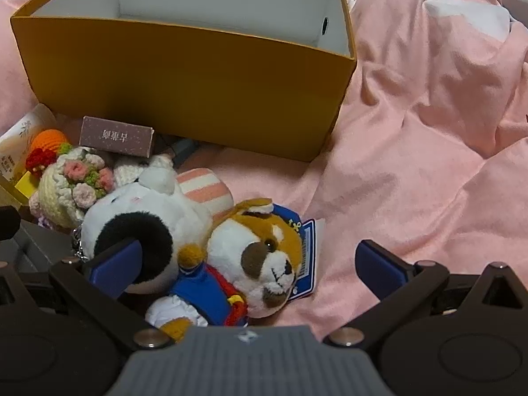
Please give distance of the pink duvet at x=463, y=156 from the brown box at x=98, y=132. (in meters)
0.288 meters
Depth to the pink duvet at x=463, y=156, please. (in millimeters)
226 millimeters
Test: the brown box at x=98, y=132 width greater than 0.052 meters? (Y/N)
N
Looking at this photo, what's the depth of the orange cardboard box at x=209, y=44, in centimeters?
22.2 centimeters
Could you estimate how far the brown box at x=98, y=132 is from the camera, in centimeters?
23.8 centimeters
